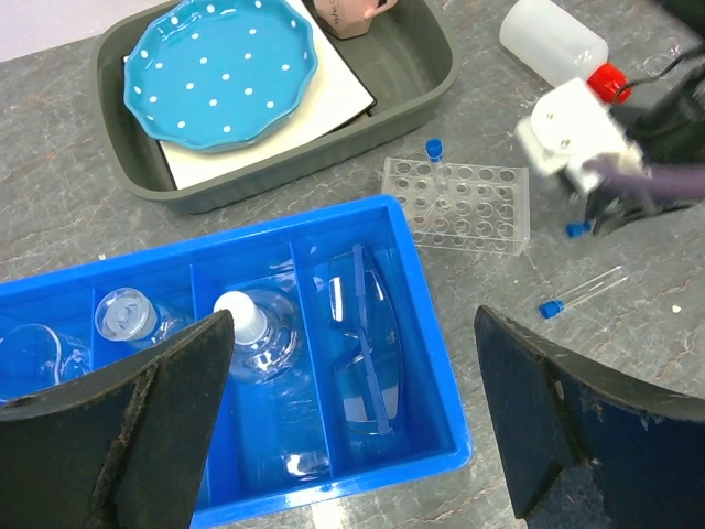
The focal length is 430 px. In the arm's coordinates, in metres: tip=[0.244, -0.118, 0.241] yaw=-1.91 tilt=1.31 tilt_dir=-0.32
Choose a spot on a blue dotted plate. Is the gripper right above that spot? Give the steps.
Blue dotted plate: pixel (218, 71)
Spot straight below the gripper: (373, 396)
Gap right in the picture ≈ -0.154 m
Gap up in the picture ≈ 0.322 m
Picture right, in the arm's axes = (cos(yaw), sin(yaw)) = (cos(-1.91), sin(-1.91)) = (-0.333, -0.943)
Picture up, in the arm's axes = (-sin(yaw), cos(yaw)) = (0.943, -0.333)
Move = gap right × picture right + gap up × picture up = -0.154 × (-0.333, -0.943) + 0.322 × (0.943, -0.333) = (0.355, 0.038) m
Goal = tip + move = (0.244, -0.118) + (0.355, 0.038) = (0.599, -0.080) m
Distance to move = √(0.355² + 0.038²) = 0.357 m
Lined up (within 0.02 m)? 0.357 ≥ 0.02, so no
